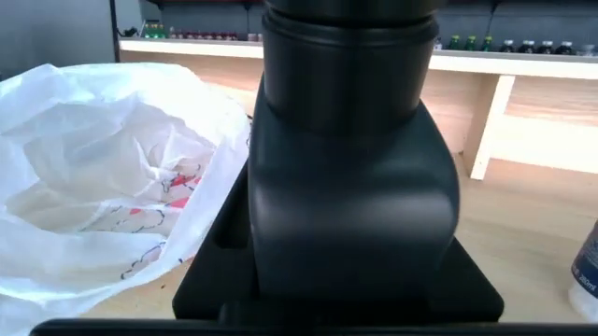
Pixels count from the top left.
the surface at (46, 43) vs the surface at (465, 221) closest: surface at (465, 221)
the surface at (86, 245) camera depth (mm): 295
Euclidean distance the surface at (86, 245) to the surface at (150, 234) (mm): 57
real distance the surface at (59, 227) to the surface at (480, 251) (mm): 446
